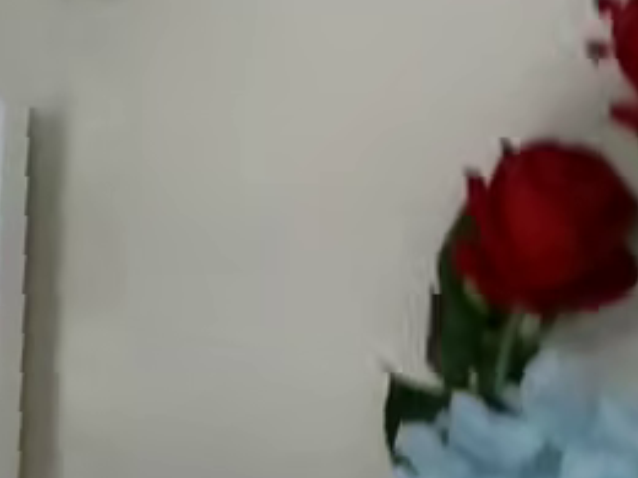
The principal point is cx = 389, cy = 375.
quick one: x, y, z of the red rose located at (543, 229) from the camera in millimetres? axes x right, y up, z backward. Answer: (63, 60, -394)
